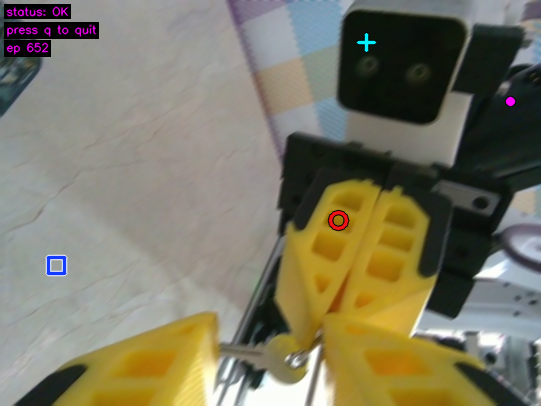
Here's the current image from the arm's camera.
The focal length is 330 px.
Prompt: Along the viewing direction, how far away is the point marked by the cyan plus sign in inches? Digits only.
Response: 4.6

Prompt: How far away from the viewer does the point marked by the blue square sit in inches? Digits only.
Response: 8.4

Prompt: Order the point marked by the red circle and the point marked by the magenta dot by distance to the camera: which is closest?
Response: point marked by the red circle

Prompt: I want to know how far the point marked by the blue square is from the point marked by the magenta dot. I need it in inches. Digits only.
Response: 11.4

